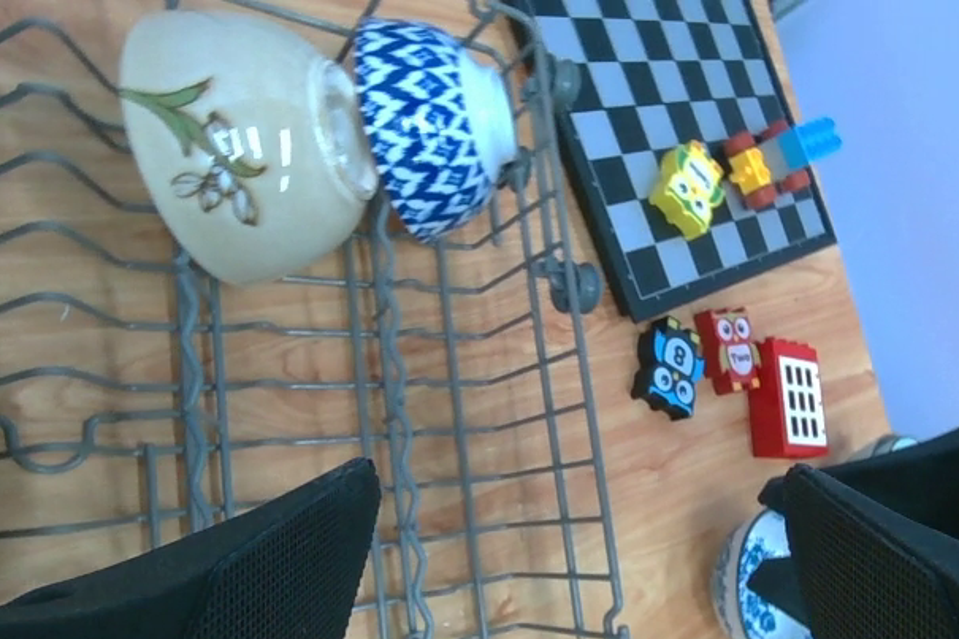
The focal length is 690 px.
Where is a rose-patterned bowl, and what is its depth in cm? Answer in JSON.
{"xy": [243, 122], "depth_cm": 25.6}
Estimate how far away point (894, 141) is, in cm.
71.6
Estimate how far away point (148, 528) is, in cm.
30.1
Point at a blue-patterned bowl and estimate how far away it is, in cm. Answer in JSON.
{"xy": [435, 99], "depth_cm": 32.0}
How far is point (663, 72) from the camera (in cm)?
56.3
